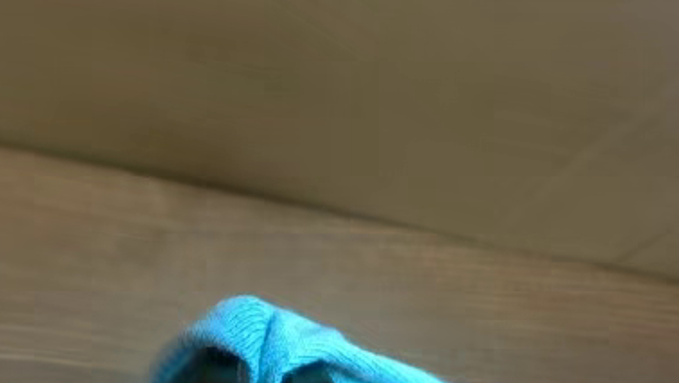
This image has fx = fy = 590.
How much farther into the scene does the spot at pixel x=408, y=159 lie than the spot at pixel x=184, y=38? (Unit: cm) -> 10.3 centimeters
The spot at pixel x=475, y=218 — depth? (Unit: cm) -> 54.2 centimeters
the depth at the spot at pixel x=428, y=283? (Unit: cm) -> 53.9 centimeters
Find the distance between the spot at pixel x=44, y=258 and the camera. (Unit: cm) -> 43.3 centimeters
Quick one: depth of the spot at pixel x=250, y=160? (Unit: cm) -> 48.2 centimeters
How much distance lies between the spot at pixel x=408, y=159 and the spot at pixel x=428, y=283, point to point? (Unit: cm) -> 12.8 centimeters
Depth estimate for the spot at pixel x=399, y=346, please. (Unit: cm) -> 49.6 centimeters
